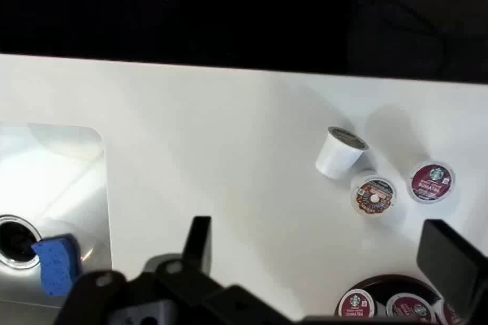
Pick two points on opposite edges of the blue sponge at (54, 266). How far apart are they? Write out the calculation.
Actual size ≈ 8.4 cm
Endpoints: (40, 270), (80, 260)
Size in pixels = √((80 − 40)² + (270 − 260)²) = 41 px
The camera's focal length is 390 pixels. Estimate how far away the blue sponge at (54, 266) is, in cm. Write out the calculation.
Distance from the camera = focal length × actual size ÷ size in pixels = 390 × 8.4 ÷ 41 = 79.9 cm
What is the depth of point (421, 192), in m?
0.427
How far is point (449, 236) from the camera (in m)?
0.138
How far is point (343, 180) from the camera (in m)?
0.480
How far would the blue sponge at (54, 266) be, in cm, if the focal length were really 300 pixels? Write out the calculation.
Distance from the camera = focal length × actual size ÷ size in pixels = 300 × 8.4 ÷ 41 = 61.5 cm
